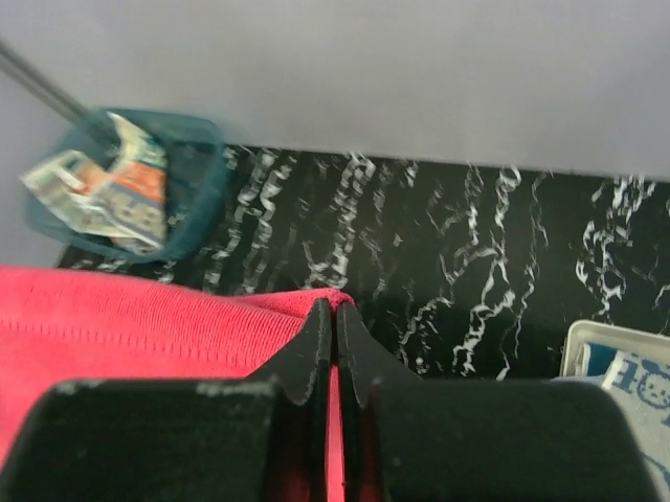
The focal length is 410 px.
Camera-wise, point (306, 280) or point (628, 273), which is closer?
point (628, 273)
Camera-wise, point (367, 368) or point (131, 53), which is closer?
point (367, 368)
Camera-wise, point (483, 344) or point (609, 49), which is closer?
point (609, 49)
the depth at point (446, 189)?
22.5 inches
